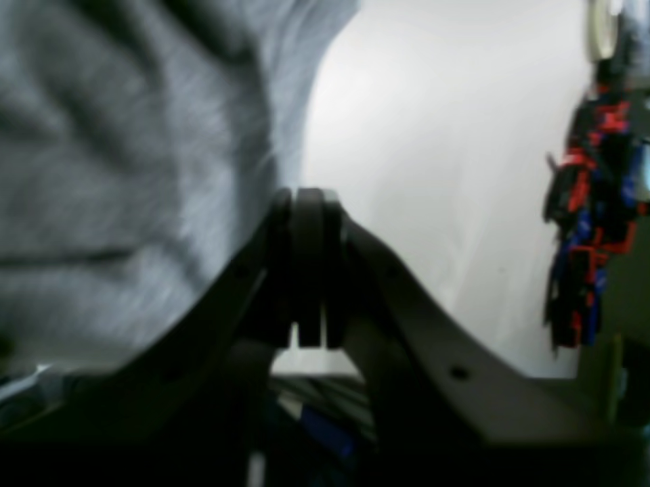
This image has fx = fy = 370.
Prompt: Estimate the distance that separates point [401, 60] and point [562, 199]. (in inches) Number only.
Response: 16.6

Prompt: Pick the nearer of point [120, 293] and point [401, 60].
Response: point [120, 293]

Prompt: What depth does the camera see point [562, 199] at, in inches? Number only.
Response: 21.8

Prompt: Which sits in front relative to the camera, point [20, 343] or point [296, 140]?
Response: point [20, 343]

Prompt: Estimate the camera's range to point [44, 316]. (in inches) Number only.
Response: 5.0

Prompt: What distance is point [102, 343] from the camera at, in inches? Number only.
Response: 5.6

